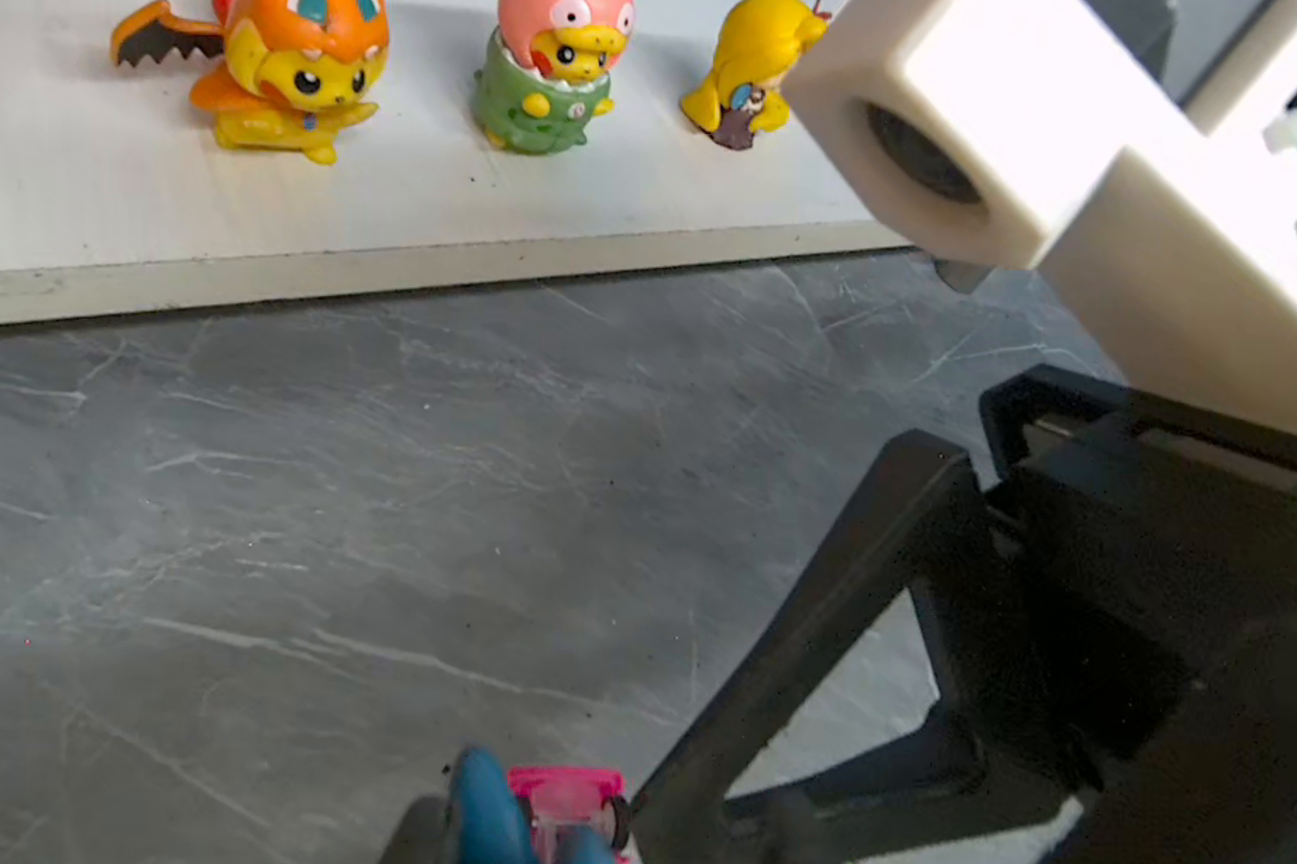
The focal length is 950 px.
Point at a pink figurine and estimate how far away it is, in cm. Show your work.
Position in the image: (544, 83)
Opposite edges: (498, 26), (619, 56)
Span in pixels = √((619 - 498)² + (56 - 26)²) = 125 px
Physical span ≈ 3.6 cm
Distance from the camera = focal length · physical span / span in pixels = 950 · 3.6 / 125 = 27.4 cm
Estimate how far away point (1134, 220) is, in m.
0.111
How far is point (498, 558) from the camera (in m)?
0.288
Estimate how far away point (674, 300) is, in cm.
40.2
